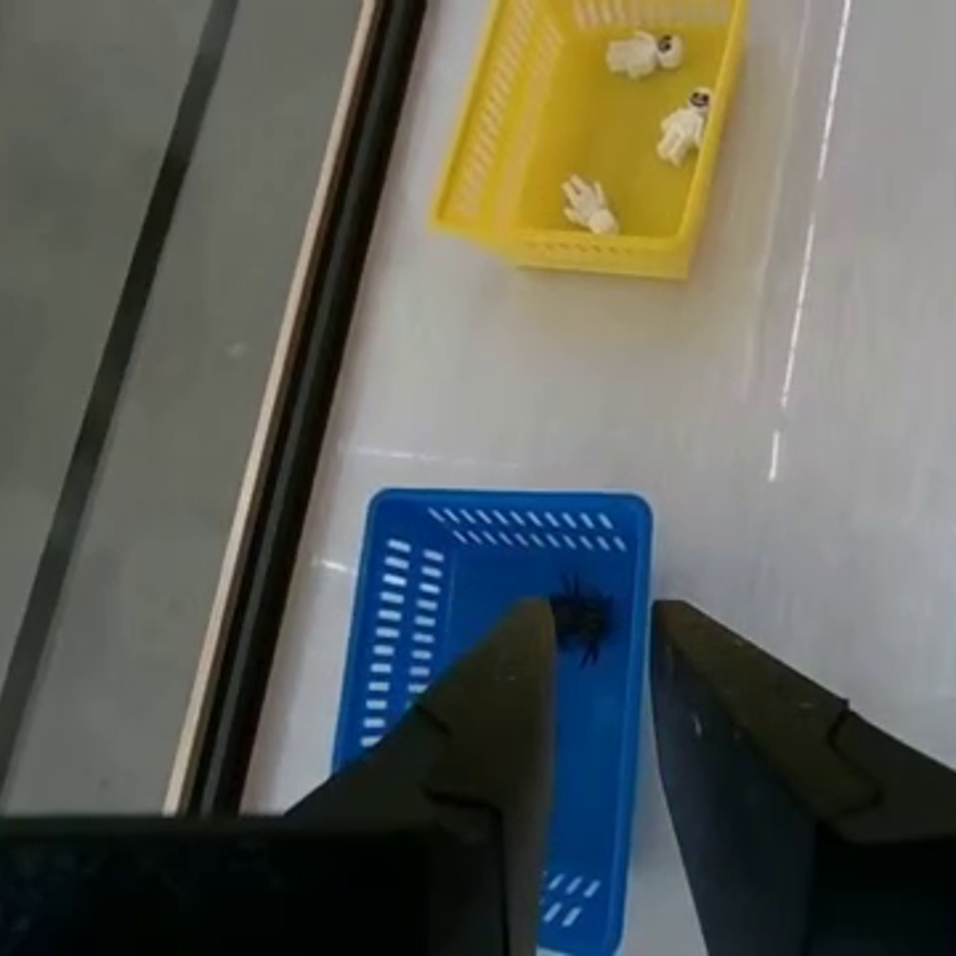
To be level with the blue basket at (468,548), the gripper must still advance 24.7 centimeters.
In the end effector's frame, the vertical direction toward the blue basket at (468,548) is down.
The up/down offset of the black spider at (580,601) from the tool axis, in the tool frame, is 11.0 centimeters down.
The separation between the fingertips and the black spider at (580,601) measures 24.6 centimeters.
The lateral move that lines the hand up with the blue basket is 3.6 centimeters to the left.
